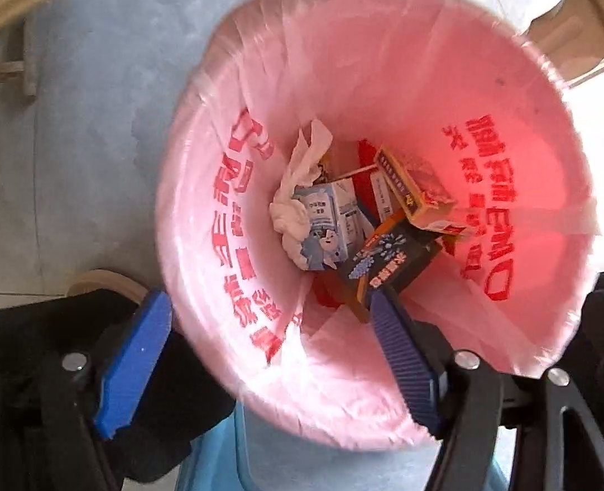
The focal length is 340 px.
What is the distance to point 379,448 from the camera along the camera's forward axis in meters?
0.15

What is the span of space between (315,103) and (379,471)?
0.52m

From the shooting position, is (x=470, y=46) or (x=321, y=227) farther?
(x=321, y=227)

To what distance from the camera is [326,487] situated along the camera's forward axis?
43.6cm

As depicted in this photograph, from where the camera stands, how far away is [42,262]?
16.10 inches

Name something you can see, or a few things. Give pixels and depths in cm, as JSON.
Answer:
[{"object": "small milk carton", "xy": [327, 222], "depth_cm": 32.5}, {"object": "pink bag", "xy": [525, 161], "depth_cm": 21.9}, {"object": "white tissue", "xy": [289, 214], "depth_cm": 30.9}, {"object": "yellow-edged card box", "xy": [419, 191], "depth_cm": 27.9}, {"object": "dark box", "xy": [391, 261], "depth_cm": 29.7}, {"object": "wooden stool leg", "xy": [30, 62], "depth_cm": 38.6}]

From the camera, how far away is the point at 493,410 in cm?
6.3

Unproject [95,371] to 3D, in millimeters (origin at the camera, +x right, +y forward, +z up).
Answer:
(-52, 73, -34)

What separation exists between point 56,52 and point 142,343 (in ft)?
1.93

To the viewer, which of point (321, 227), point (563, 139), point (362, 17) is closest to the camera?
point (362, 17)

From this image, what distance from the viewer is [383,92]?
245 mm

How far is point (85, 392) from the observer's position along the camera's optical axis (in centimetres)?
6.8

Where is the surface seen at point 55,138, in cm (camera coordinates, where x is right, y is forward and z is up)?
(-36.7, 39.8, 15.2)

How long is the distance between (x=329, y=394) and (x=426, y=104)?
0.745 feet

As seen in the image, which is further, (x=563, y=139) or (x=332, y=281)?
(x=332, y=281)

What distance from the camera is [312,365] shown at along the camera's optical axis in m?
0.20

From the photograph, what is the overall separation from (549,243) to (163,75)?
1.571 feet

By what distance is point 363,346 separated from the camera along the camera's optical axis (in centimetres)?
25.9
